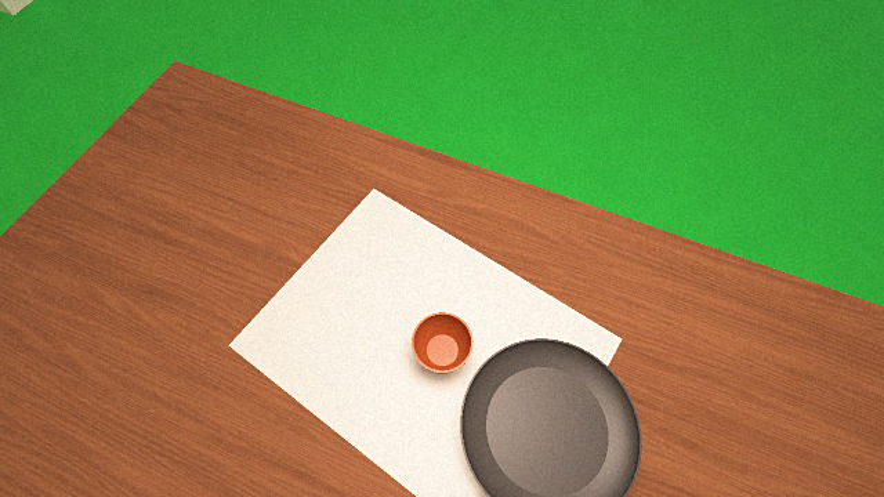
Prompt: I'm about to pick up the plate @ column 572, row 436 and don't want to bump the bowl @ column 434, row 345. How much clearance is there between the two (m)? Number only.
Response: 0.02

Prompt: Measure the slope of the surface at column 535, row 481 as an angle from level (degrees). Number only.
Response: 0

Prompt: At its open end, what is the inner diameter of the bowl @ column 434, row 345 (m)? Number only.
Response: 0.07

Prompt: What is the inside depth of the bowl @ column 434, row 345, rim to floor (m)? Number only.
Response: 0.04

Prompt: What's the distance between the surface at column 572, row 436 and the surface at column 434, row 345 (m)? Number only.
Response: 0.21

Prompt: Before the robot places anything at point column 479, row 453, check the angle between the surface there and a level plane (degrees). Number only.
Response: 22

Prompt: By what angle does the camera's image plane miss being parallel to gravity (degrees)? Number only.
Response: 62

